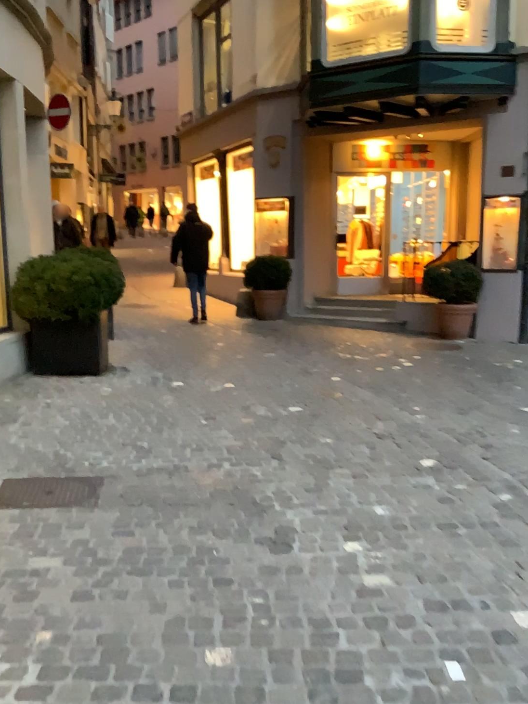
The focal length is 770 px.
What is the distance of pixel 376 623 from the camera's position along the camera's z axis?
8.56 ft

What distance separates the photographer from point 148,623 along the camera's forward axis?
257cm

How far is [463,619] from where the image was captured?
262 cm

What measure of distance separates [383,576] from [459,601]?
1.07 feet

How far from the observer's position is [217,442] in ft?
16.0

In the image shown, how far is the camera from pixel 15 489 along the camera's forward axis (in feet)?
12.9

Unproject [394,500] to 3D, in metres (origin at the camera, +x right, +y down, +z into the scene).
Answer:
(0.66, 0.75, 3.85)

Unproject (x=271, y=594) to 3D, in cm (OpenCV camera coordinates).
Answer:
(3, 89, 281)

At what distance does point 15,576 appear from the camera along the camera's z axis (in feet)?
9.58

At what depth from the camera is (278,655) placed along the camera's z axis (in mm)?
2394

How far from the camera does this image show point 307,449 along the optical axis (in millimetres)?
4764

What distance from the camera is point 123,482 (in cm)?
409

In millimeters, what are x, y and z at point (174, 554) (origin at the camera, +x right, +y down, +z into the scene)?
(-368, 833, 3145)
